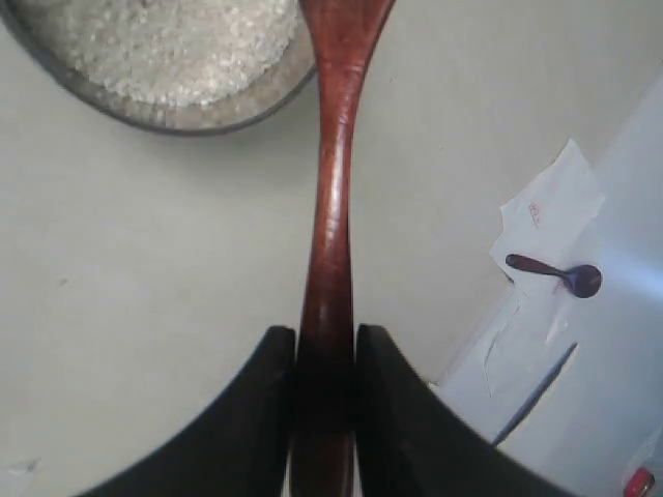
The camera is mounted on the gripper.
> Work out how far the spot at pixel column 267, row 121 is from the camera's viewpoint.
It's roughly 29.9cm from the lens.
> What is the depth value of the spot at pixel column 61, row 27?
It's roughly 18.5cm from the lens.
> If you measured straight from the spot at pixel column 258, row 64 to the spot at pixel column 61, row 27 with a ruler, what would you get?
approx 7.8cm
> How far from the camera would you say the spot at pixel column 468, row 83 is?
I'd say 39.3cm.
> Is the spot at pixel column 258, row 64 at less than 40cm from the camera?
yes
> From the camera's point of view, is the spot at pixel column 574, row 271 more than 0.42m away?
yes
